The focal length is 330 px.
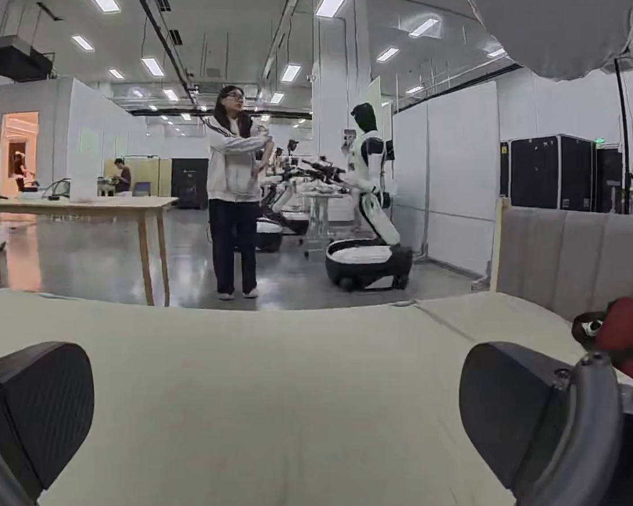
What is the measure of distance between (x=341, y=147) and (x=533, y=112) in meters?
4.674

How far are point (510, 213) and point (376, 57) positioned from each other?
25.575ft

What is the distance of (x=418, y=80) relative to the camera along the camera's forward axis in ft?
27.031

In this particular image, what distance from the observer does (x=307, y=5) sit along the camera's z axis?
5.595 m

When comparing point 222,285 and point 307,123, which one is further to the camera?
point 307,123

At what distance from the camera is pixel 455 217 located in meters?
3.097

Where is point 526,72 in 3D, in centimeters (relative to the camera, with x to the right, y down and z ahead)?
(512.0, -387.7, 586.9)

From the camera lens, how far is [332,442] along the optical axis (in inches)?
20.43

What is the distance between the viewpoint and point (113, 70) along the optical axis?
21.547 ft

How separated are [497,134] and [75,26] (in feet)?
29.030

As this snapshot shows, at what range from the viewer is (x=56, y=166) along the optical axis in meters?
5.147

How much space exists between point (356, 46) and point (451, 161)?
3989mm

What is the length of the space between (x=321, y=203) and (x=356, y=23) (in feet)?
13.024

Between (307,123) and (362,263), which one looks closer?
(362,263)

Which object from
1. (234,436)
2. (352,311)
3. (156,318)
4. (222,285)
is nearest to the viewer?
(234,436)

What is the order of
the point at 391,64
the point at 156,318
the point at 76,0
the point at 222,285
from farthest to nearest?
the point at 391,64
the point at 76,0
the point at 222,285
the point at 156,318

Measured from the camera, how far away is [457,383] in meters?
0.680

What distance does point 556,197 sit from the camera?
3340 mm

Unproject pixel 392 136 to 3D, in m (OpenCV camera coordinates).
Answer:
(1.050, -1.529, 4.119)

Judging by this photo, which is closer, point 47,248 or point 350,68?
point 47,248

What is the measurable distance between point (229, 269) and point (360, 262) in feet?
3.321

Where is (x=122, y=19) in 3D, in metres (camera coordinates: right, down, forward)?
(-4.261, -5.029, 4.961)

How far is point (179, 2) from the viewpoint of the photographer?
17.327 feet
